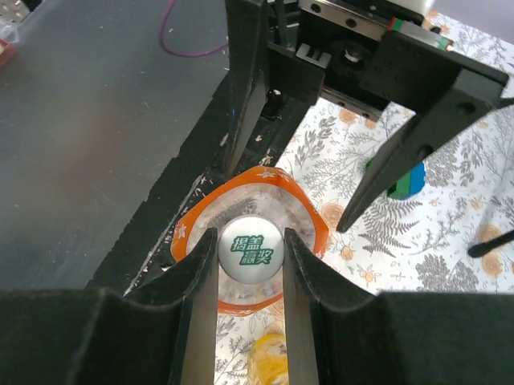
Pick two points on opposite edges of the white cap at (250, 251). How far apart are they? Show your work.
True span ~ 2.9 cm
Edge pixels: (250, 215), (250, 284)
Span in the image = 284 - 215 = 69 px
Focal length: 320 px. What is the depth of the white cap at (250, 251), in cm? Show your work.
Distance = focal length * true span / span in the image = 320 * 2.9 / 69 = 13.4 cm
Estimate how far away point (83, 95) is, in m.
0.522
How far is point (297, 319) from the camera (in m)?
0.083
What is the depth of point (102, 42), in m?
0.555
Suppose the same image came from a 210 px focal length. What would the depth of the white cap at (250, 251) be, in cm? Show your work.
Distance = focal length * true span / span in the image = 210 * 2.9 / 69 = 8.8 cm
